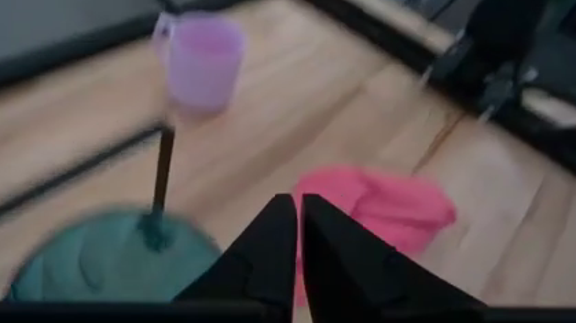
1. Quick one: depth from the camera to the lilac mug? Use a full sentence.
Seen from the camera, the lilac mug lies at a depth of 47.0 centimetres.
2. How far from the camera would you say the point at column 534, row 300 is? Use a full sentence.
In camera coordinates, the point at column 534, row 300 has a depth of 51.0 centimetres.
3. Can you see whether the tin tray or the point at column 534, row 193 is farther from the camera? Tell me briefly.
I can't spot any tin tray.
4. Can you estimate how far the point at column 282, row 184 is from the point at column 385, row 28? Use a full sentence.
The real-world distance between the point at column 385, row 28 and the point at column 282, row 184 is approximately 42.6 centimetres.
